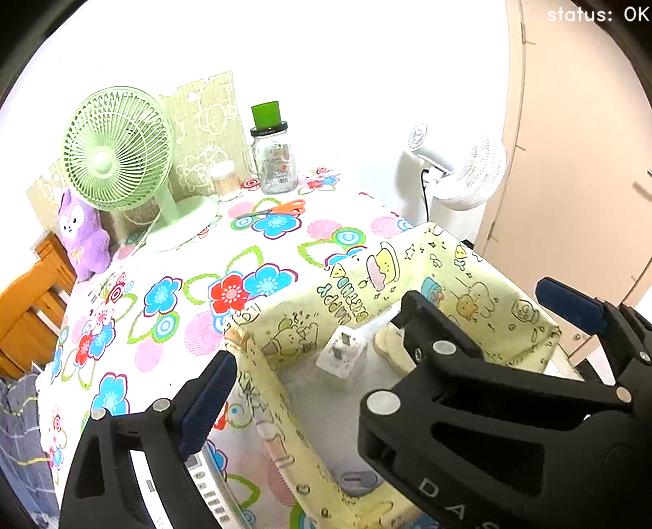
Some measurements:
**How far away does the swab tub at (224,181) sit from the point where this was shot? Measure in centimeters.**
around 45.5cm

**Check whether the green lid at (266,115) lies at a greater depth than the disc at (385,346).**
yes

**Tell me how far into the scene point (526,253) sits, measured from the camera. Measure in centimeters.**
around 90.1cm

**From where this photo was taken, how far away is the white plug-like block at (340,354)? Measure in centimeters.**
around 17.9cm

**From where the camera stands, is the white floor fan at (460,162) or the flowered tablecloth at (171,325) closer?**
the flowered tablecloth

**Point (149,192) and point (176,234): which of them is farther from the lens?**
point (176,234)

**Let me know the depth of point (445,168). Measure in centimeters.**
around 57.5cm

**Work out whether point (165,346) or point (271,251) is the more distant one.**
point (271,251)

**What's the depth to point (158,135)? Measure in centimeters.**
around 23.9cm

